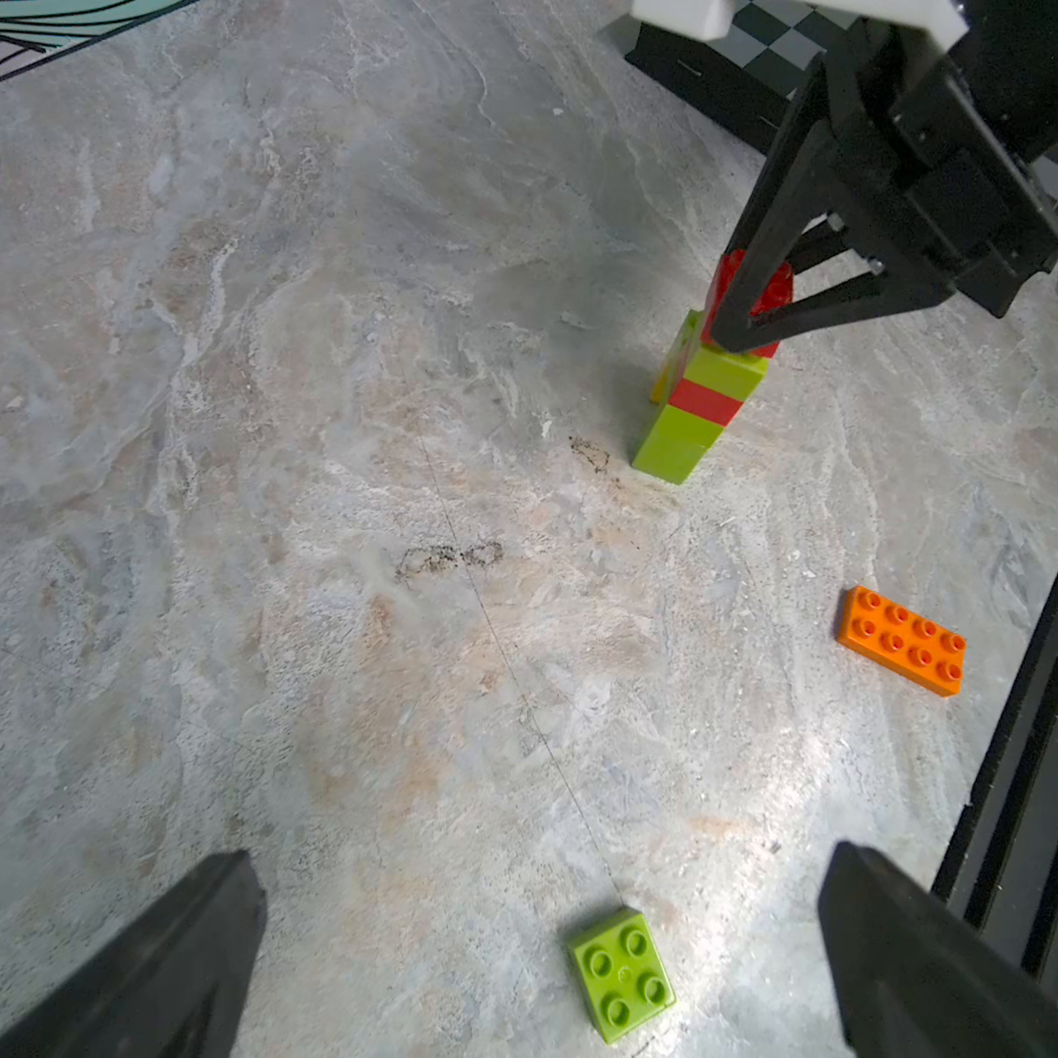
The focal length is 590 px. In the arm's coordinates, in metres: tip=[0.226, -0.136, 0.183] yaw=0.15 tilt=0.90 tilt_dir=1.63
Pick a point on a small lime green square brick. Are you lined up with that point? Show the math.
Small lime green square brick: at (628, 994)
Spot straight below the gripper: (490, 843)
Offset right in the image ~ 0.058 m
Offset up in the image ~ -0.052 m
Image right, in the arm's axes = (cos(yaw), sin(yaw)) = (cos(0.15), sin(0.15)) = (0.989, 0.149)
Image up, in the arm's axes = (-sin(yaw), cos(yaw)) = (-0.149, 0.989)
Move = offset right * image right + offset up * image up = 0.058 * (0.989, 0.149) + (-0.052) * (-0.149, 0.989) = (0.065, -0.043) m
Target = tip + move = (0.226, -0.136) + (0.065, -0.043) = (0.291, -0.179) m
Distance to move = sqrt(0.065**2 + (-0.043)**2) = 0.078 m
Lined up (within 0.02 m)? 0.078 >= 0.02, so no
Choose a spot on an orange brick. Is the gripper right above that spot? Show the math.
Orange brick: at (910, 644)
Spot straight below the gripper: (490, 843)
Offset right in the image ~ 0.222 m
Offset up in the image ~ 0.090 m
Image right, in the arm's axes = (cos(yaw), sin(yaw)) = (cos(0.15), sin(0.15)) = (0.989, 0.149)
Image up, in the arm's axes = (-sin(yaw), cos(yaw)) = (-0.149, 0.989)
Move = offset right * image right + offset up * image up = 0.222 * (0.989, 0.149) + 0.090 * (-0.149, 0.989) = (0.206, 0.122) m
Target = tip + move = (0.226, -0.136) + (0.206, 0.122) = (0.432, -0.014) m
Distance to move = sqrt(0.206**2 + 0.122**2) = 0.239 m
Lined up (within 0.02 m)? 0.239 >= 0.02, so no
